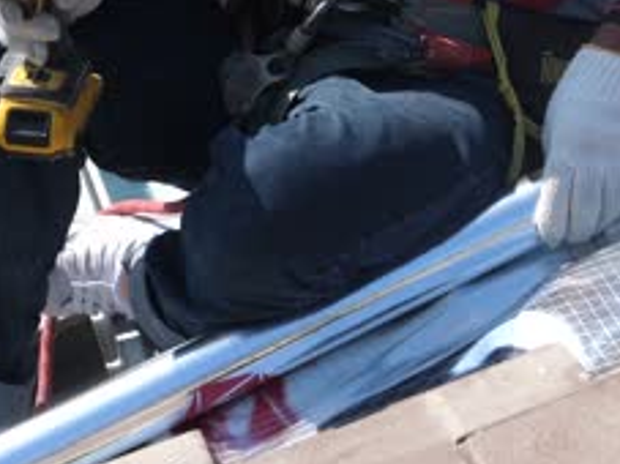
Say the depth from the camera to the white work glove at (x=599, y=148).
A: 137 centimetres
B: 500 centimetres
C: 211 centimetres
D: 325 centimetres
C: 211 centimetres
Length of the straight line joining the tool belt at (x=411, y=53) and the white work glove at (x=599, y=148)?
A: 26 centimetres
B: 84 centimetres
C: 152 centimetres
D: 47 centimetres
A: 26 centimetres
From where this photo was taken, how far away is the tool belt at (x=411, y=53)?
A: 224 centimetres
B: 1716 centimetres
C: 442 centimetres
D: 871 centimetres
A: 224 centimetres
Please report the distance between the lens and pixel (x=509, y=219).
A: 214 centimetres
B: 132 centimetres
A: 214 centimetres
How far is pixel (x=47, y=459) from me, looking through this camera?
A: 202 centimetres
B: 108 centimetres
A: 202 centimetres
